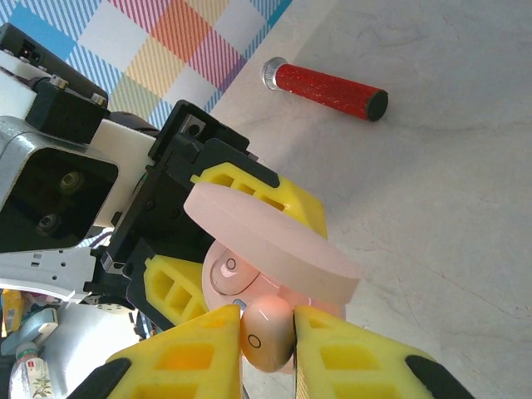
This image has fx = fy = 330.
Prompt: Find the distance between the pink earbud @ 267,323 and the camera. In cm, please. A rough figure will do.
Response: 8 cm.

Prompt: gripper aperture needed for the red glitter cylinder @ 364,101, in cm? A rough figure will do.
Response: 4 cm.

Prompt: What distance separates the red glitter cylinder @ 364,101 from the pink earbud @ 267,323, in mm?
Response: 356 mm.

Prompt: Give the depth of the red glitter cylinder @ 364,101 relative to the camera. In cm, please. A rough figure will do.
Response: 38 cm.

